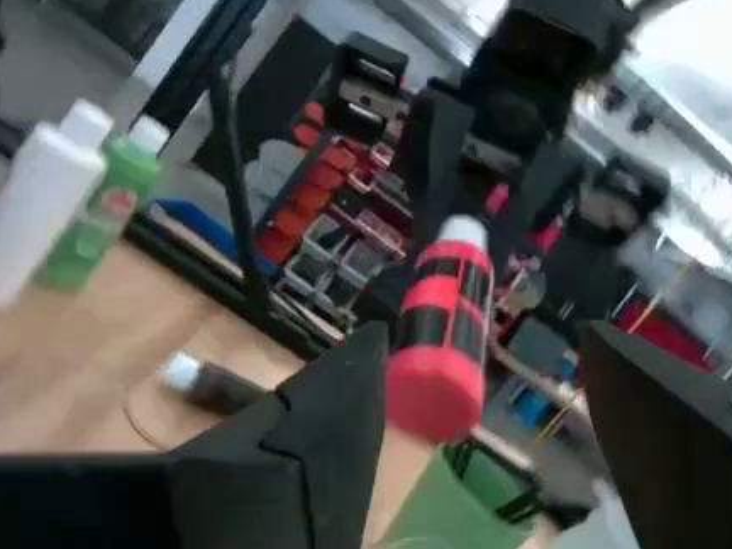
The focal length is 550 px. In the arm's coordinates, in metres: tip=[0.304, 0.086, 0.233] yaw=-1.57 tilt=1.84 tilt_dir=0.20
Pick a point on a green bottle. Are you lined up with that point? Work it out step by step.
Green bottle: pixel (119, 195)
Spot straight below the gripper: below the image
Gap right in the image ≈ -0.255 m
Gap up in the image ≈ 0.352 m
Image right, in the arm's axes = (cos(yaw), sin(yaw)) = (cos(-1.57), sin(-1.57)) = (0.001, -1.000)
Image up, in the arm's axes = (-sin(yaw), cos(yaw)) = (1.000, 0.001)
Move = gap right × image right + gap up × image up = -0.255 × (0.001, -1.000) + 0.352 × (1.000, 0.001) = (0.352, 0.255) m
New position = tip + move = (0.304, 0.086) + (0.352, 0.255) = (0.656, 0.341) m
Distance to move = √(0.352² + 0.255²) = 0.435 m
Lined up (within 0.02 m)? 0.435 ≥ 0.02, so no
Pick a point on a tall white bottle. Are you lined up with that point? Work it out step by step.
Tall white bottle: pixel (60, 166)
Spot straight below the gripper: below the image
Gap right in the image ≈ -0.254 m
Gap up in the image ≈ 0.264 m
Image right, in the arm's axes = (cos(yaw), sin(yaw)) = (cos(-1.57), sin(-1.57)) = (0.001, -1.000)
Image up, in the arm's axes = (-sin(yaw), cos(yaw)) = (1.000, 0.001)
Move = gap right × image right + gap up × image up = -0.254 × (0.001, -1.000) + 0.264 × (1.000, 0.001) = (0.264, 0.254) m
New position = tip + move = (0.304, 0.086) + (0.264, 0.254) = (0.568, 0.340) m
Distance to move = √(0.264² + 0.254²) = 0.366 m
Lined up (within 0.02 m)? 0.366 ≥ 0.02, so no
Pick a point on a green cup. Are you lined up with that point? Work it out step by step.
Green cup: pixel (448, 517)
Spot straight below the gripper: below the image
Gap right in the image ≈ 0.091 m
Gap up in the image ≈ 0.238 m
Image right, in the arm's axes = (cos(yaw), sin(yaw)) = (cos(-1.57), sin(-1.57)) = (0.001, -1.000)
Image up, in the arm's axes = (-sin(yaw), cos(yaw)) = (1.000, 0.001)
Move = gap right × image right + gap up × image up = 0.091 × (0.001, -1.000) + 0.238 × (1.000, 0.001) = (0.238, -0.091) m
New position = tip + move = (0.304, 0.086) + (0.238, -0.091) = (0.542, -0.005) m
Distance to move = √(0.238² + (-0.091)²) = 0.255 m
Lined up (within 0.02 m)? 0.255 ≥ 0.02, so no
